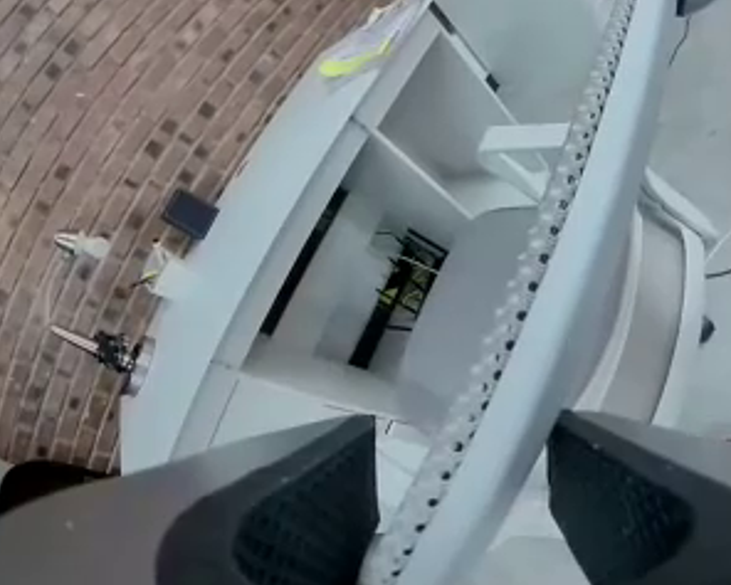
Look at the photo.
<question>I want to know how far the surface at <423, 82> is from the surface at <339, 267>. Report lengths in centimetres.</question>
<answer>62.4 centimetres.</answer>
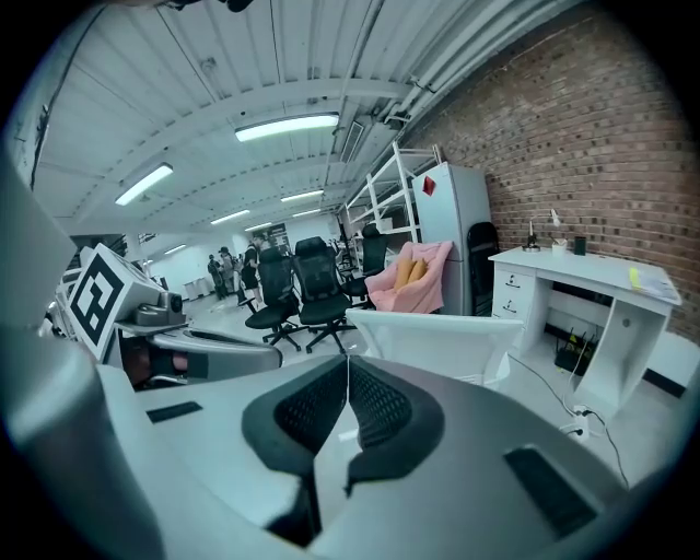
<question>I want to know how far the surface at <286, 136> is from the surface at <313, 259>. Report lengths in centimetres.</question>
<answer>216.8 centimetres.</answer>
